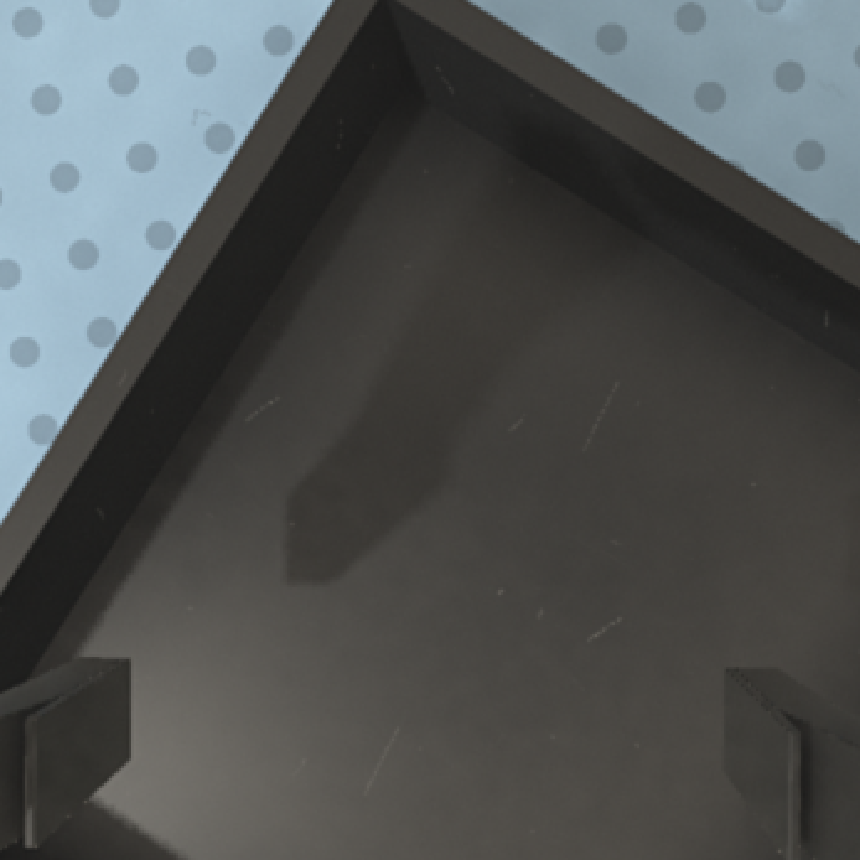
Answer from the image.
The separation between the fingertips and the tray near (558,526) measures 6.0 cm.
The arm's lateral step to align the jaws with the spot at (249,400) is 4.3 cm to the left.
To touch the spot at (653,18), the robot must shift its gripper 4.9 cm to the right, 14.5 cm up and 5.1 cm forward.
Looking down the gripper's axis, the fingertips are behind the spot at (249,400) by 4.6 cm.
